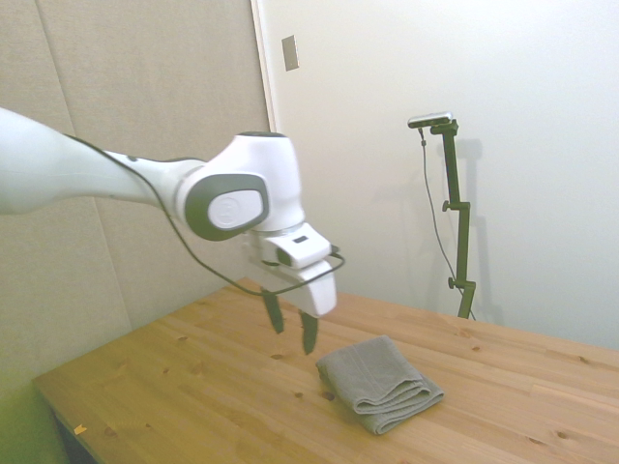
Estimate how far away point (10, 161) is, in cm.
34.4
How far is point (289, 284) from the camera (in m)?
0.575
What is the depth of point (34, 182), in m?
0.364
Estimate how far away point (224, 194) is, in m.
0.464
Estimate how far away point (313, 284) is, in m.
0.521
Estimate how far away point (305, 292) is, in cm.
54.8
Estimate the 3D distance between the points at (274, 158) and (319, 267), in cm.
16.1
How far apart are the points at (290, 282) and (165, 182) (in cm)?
23.0
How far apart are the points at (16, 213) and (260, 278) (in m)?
0.351
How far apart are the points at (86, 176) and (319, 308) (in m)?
0.342
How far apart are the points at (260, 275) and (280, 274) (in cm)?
6.2
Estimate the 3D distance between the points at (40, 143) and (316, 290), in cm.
35.2
